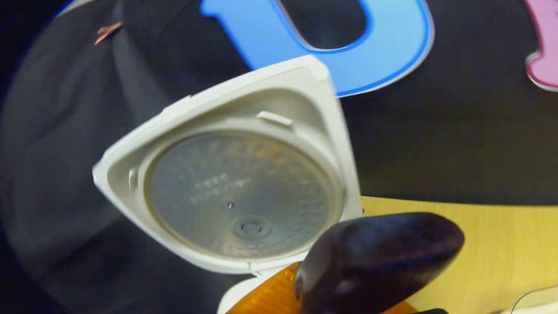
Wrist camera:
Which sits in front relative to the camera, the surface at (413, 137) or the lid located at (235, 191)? I'd say the lid located at (235, 191).
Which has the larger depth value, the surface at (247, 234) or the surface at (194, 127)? I think the surface at (247, 234).
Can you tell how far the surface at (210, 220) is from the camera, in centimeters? Roughly 20.5 centimeters.
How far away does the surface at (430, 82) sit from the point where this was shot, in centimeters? I'd say 20.3 centimeters.
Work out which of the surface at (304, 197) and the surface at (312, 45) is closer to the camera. The surface at (304, 197) sits closer.
